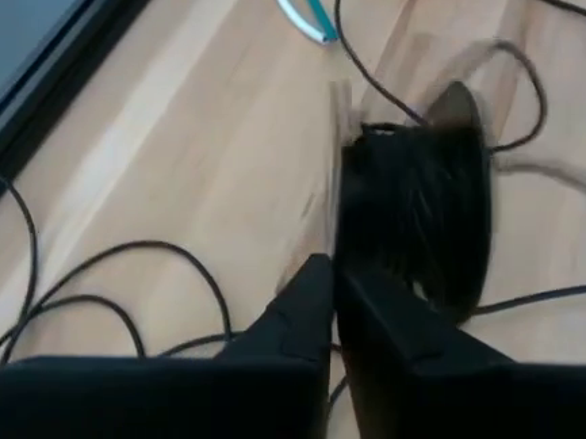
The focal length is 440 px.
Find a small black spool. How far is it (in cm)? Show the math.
Pixel: (416, 197)
Edges: (341, 193), (492, 205)
Span in pixels = sqrt((492 - 341)^2 + (205 - 193)^2) = 151 px
Actual span ≈ 4.0 cm
Distance from the camera = focal length * actual span / span in pixels = 440 * 4.0 / 151 = 11.7 cm
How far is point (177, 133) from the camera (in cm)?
19.8
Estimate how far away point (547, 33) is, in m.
0.185
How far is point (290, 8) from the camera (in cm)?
21.8
